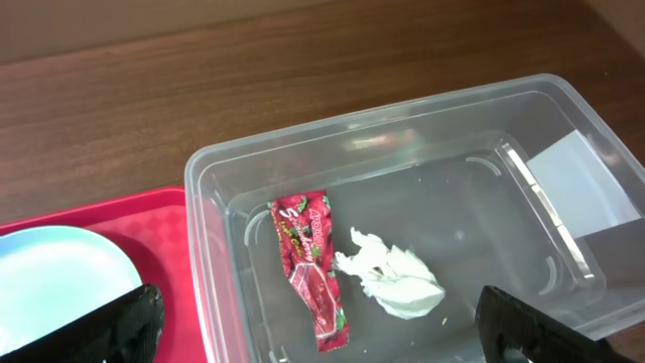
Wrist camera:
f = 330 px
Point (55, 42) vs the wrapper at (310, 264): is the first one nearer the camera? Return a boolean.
False
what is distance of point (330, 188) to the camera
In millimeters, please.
Approximately 326 mm.
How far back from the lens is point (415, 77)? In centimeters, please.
40.3 cm or so.
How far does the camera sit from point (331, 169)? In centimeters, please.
Close to 30.0 cm.
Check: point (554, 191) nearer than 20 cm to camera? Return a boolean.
False
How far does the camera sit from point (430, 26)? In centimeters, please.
Close to 44.3 cm.
